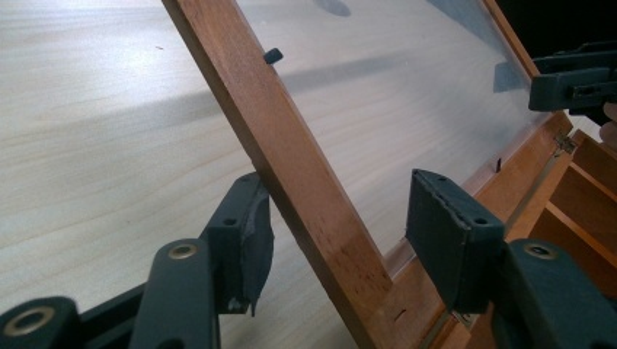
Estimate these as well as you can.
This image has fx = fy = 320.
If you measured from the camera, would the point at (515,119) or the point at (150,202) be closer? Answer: the point at (150,202)
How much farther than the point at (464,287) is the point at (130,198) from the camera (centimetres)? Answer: 7.1 centimeters
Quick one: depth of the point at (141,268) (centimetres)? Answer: 12.6 centimeters
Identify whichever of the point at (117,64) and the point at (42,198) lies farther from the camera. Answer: the point at (117,64)
